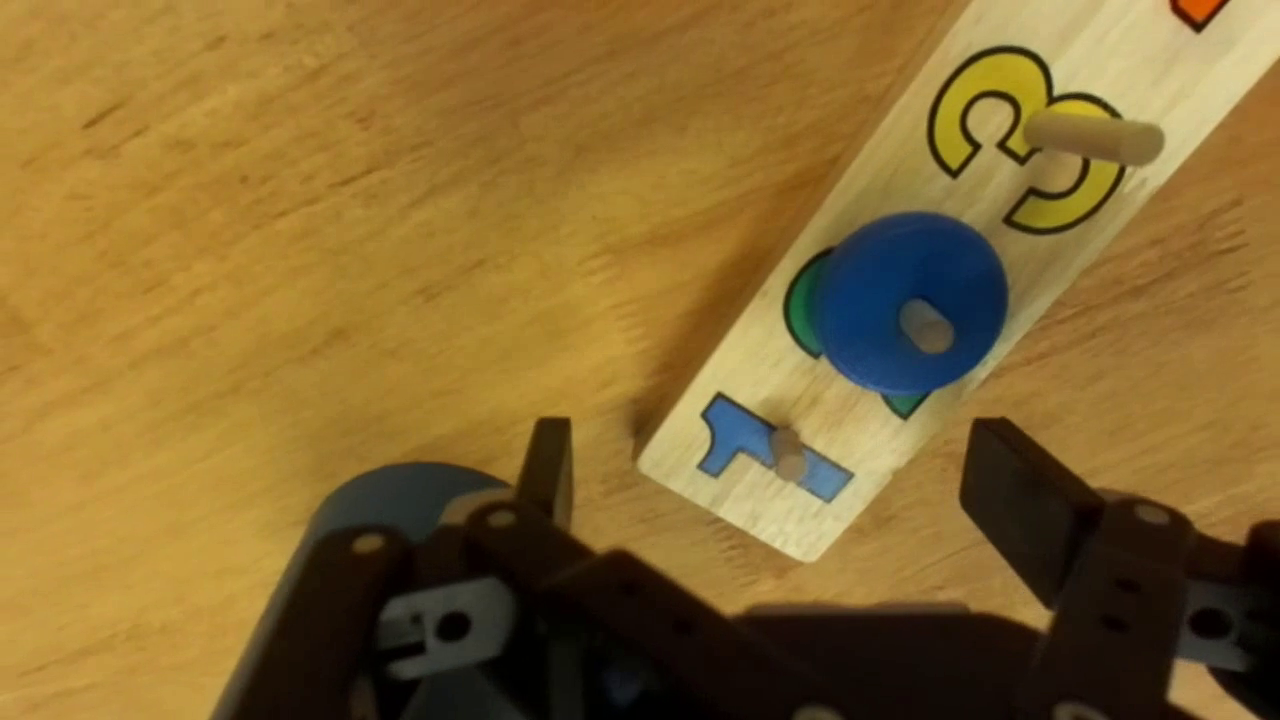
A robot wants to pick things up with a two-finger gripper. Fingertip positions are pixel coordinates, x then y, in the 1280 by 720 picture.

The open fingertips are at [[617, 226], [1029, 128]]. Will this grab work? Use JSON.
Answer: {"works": false, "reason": "misses"}

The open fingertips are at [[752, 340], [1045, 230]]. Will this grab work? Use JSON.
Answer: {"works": true}

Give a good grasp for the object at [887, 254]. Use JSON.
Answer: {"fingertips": [[788, 387], [1011, 185]]}

